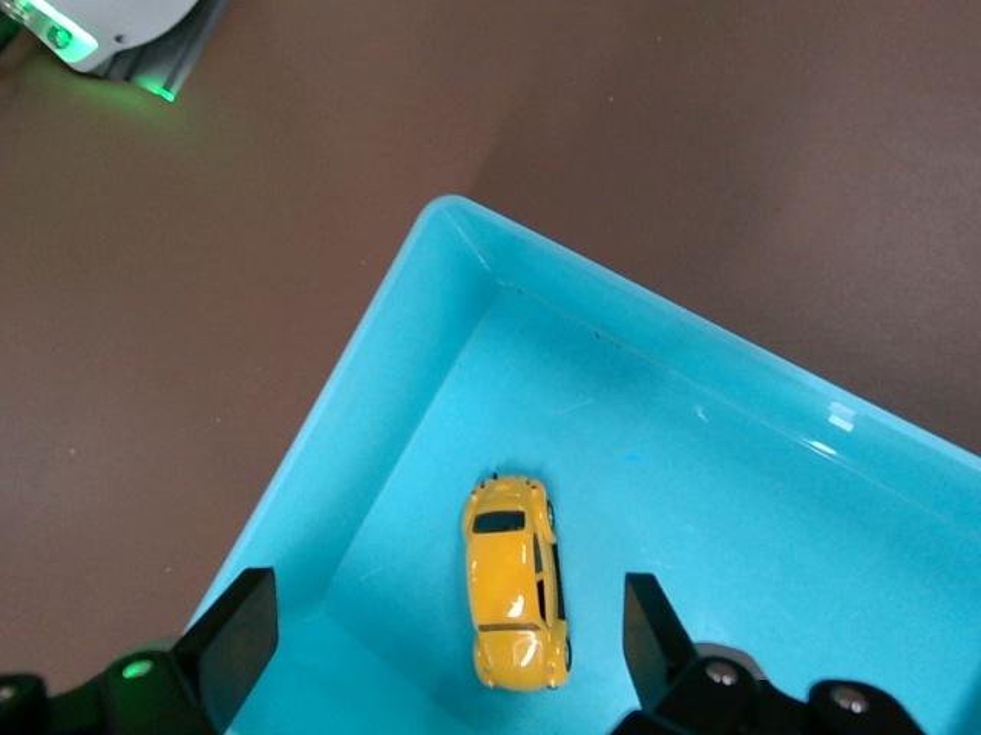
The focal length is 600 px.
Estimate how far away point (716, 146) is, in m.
0.312
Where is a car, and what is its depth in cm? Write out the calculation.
Position in the image: (523, 651)
Opposite edges: (507, 477), (525, 689)
Apparent size = sqrt((525 - 507)^2 + (689 - 477)^2) = 213 px
True size ≈ 10.2 cm
Depth = focal length * true size / apparent size = 600 * 10.2 / 213 = 28.7 cm
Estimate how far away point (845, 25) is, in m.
0.302
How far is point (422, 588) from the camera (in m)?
0.327
